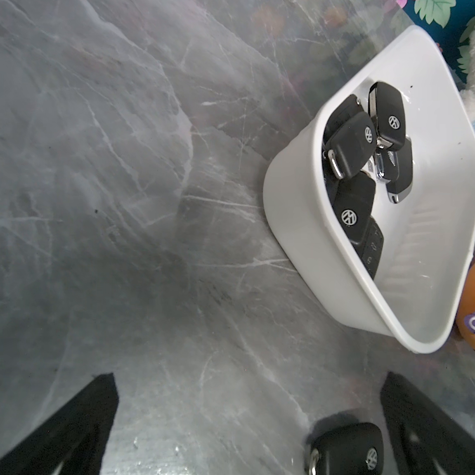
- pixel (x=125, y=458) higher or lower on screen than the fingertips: lower
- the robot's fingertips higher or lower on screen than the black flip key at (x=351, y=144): lower
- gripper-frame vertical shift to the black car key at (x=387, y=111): up: 6.5 cm
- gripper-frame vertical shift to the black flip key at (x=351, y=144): up: 4.9 cm
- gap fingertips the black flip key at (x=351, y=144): 17.7 cm
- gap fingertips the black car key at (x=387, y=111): 25.4 cm
